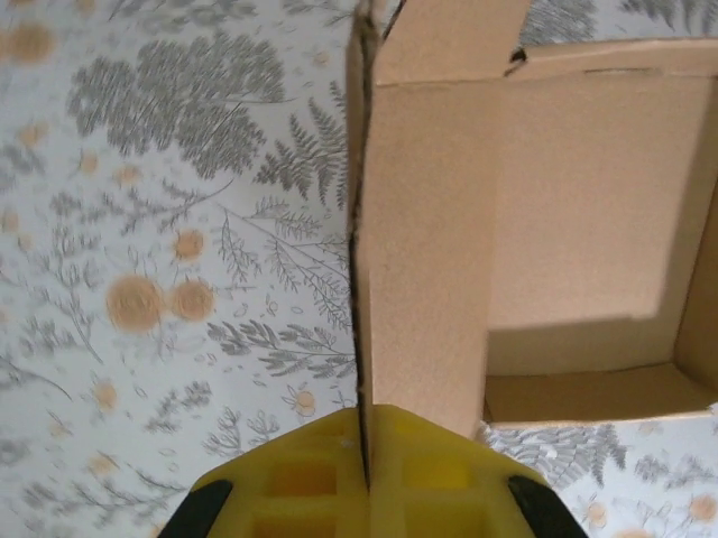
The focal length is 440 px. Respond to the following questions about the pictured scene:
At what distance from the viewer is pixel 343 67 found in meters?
0.309

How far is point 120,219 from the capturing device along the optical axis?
307 mm

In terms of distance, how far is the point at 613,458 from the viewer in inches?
11.76

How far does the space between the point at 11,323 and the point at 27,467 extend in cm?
10.1

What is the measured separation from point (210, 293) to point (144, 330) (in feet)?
0.175

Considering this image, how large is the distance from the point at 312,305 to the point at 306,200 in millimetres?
74

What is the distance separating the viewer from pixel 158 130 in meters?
0.309

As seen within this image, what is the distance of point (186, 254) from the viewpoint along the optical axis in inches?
12.04

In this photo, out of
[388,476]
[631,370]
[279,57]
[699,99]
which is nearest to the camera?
[388,476]

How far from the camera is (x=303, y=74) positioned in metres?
0.310

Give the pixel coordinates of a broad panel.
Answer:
[421, 243]

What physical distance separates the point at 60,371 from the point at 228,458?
0.437 ft

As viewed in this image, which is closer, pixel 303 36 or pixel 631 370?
pixel 631 370

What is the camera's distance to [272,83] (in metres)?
0.310

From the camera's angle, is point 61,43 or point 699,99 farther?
point 61,43

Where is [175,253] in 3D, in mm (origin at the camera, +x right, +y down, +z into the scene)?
(-131, -11, 306)

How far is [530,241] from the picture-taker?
0.843 feet

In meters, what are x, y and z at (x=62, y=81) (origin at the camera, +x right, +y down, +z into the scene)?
(-0.216, -0.136, 0.311)
